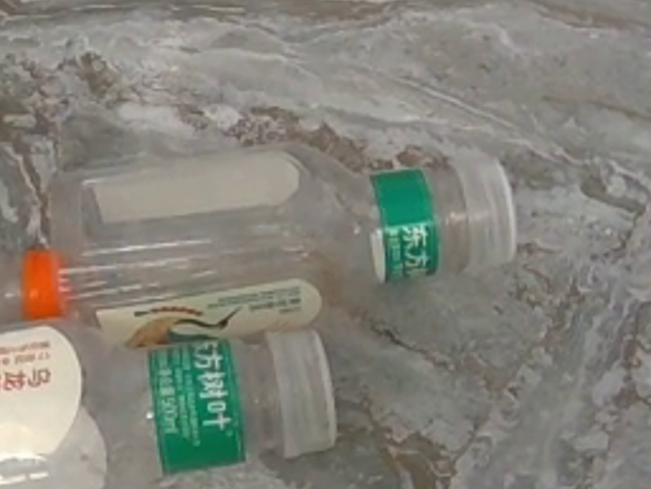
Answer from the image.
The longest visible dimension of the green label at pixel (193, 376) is 3.8 centimetres.
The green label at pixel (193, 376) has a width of 2.7 centimetres.
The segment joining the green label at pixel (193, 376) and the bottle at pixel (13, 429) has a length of 5.8 centimetres.
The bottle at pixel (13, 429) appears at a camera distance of 29.3 centimetres.
